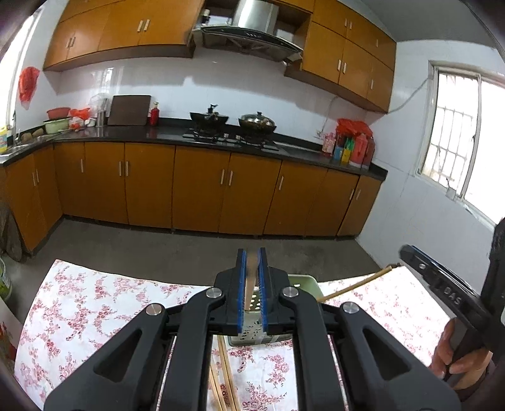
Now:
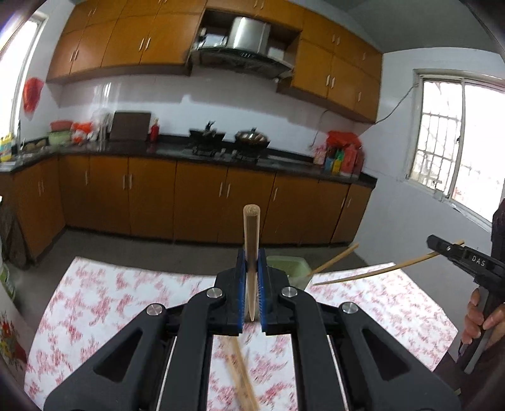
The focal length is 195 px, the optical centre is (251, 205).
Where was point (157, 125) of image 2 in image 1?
[157, 108]
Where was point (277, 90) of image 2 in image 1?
[285, 73]
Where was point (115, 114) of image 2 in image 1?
[113, 99]
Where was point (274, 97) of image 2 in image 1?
[282, 81]
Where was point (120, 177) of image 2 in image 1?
[116, 164]
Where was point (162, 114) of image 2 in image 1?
[162, 98]
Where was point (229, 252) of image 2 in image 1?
[230, 242]
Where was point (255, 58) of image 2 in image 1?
[262, 38]
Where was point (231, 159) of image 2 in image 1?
[235, 145]
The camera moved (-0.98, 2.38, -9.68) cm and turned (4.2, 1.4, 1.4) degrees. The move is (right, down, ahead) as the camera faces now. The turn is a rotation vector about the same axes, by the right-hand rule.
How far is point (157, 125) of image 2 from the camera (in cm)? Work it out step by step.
Same point in image 1: (157, 108)
Lens distortion: too large to triangulate
Depth ≈ 157.2 cm
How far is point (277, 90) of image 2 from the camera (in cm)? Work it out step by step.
Same point in image 1: (285, 73)
Lens distortion: too large to triangulate
Depth ≈ 173.2 cm
